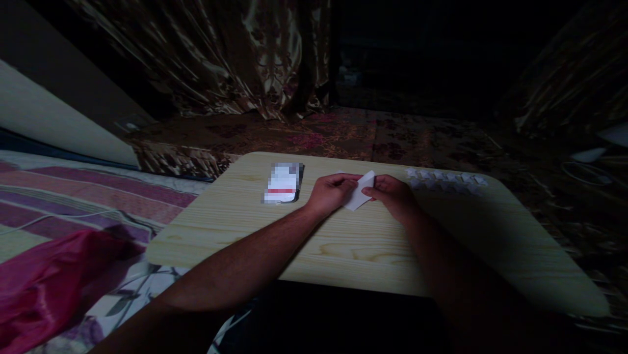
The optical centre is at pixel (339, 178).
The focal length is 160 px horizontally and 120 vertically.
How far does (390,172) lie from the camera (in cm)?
45.6

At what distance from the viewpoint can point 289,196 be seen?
36.1 cm

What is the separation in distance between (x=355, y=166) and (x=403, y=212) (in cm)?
23.6

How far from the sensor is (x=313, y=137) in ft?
3.01

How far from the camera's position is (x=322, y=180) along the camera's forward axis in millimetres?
293

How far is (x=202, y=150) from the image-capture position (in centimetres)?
76.6

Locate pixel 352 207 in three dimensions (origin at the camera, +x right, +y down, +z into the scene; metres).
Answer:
(0.028, 0.086, 0.346)

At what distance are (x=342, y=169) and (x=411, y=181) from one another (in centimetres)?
19.9

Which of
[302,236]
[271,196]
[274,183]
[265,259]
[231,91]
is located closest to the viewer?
[265,259]

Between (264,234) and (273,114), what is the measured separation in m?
1.08

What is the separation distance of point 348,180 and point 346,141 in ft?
2.21

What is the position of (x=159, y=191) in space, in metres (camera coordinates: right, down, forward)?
(-0.845, 0.081, 0.727)

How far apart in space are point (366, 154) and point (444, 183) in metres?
0.46

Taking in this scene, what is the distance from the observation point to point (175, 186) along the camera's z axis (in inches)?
29.35

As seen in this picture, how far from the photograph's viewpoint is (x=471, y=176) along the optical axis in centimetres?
47.1

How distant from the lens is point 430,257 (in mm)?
267

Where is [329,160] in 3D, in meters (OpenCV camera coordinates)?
(-0.031, -0.071, 0.475)

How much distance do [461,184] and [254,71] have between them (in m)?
1.32

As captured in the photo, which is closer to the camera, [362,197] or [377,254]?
[377,254]

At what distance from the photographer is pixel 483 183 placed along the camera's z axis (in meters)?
0.46

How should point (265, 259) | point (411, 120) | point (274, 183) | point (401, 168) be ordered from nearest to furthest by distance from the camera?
point (265, 259)
point (274, 183)
point (401, 168)
point (411, 120)

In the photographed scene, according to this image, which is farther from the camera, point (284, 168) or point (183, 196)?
point (183, 196)

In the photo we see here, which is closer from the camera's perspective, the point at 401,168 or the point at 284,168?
the point at 284,168
